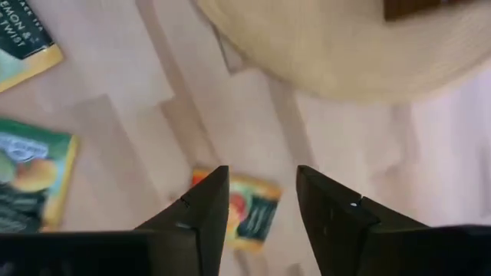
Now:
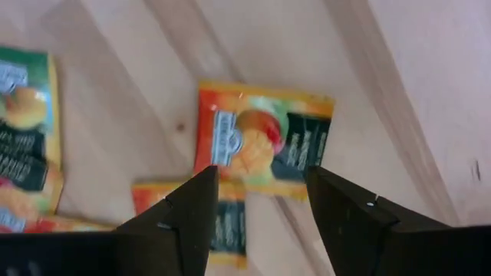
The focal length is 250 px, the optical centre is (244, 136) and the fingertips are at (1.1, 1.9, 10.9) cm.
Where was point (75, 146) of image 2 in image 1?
[75, 207]
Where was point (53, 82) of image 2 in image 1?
[70, 157]
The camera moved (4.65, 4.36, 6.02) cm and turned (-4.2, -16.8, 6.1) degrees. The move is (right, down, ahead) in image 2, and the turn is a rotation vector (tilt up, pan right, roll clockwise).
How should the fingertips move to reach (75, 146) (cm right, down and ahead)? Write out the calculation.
Match in image 1: (75, 207)
Lens distortion: small
Without the rotation = (75, 207) rotated by (4.2, 16.8, -6.1) degrees = (174, 191)
Disparity in x = 174 − 75 = 99 px
Pixels from centre = 174 − 244 = -70 px
Depth = (focal length × move right − pixels from centre × move ahead) / disparity = (250 × 4.65 − (-70) × 6.02) / 99 = (1162.5 − (-421.4)) / 99 = 1583.9 / 99 = 16.0 cm
Right of the camera = (x − centre x) × depth / focal length = (75 − 244) × 16.0 / 250 = -10.8 cm
Down from the camera = (y − centre y) × depth / focal length = (146 − 136) × 16.0 / 250 = 0.6 cm
From the fingertips = (right, down, depth) − fingertips = (-10.8, 0.6, 16.0) − (1.1, 1.9, 10.9) = (-11.9, -1.3, 5.1) cm
Would closing now pinch that exact spot? no
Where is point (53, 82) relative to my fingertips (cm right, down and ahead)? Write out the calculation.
Match in image 1: (70, 157)
Lens distortion: small
Without the rotation = (70, 157) rotated by (4.2, 16.8, -6.1) degrees = (165, 149)
Disparity in x = 165 − 53 = 112 px
Pixels from centre = 165 − 244 = -79 px
Depth = (focal length × move right − pixels from centre × move ahead) / disparity = (250 × 4.65 − (-79) × 6.02) / 112 = (1162.5 − (-475.58)) / 112 = 1638.08 / 112 = 14.6 cm
Right of the camera ≈ -11.3 cm
Down from the camera ≈ -3.2 cm
From the fingertips = (right, down, depth) − fingertips = (-11.3, -3.2, 14.6) − (1.1, 1.9, 10.9) = (-12.4, -5.1, 3.7) cm
Would closing now pinch that exact spot? no
